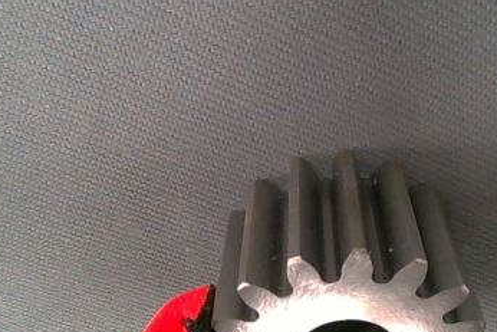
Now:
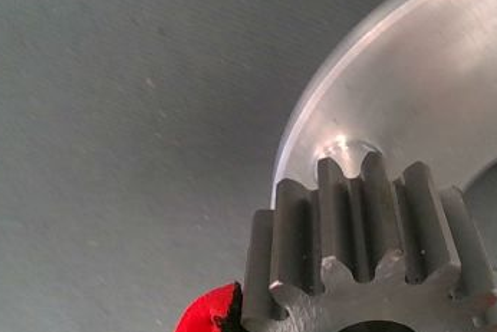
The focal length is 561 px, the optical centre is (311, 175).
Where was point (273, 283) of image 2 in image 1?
on the gripper
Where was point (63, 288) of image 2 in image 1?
out of view
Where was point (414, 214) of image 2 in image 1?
on the gripper
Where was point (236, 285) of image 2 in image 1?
on the gripper
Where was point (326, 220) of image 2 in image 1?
on the gripper
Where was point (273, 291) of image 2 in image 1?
on the gripper
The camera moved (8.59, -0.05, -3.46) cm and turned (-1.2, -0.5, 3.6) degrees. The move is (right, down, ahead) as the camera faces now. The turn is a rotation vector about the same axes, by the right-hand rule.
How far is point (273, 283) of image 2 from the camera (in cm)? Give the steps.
Match in image 1: it moves with the camera, so can't triangulate
Depth ≈ 7.6 cm
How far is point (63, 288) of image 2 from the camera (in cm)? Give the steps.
Match in image 1: out of view, so can't triangulate
Depth ≈ 15.4 cm
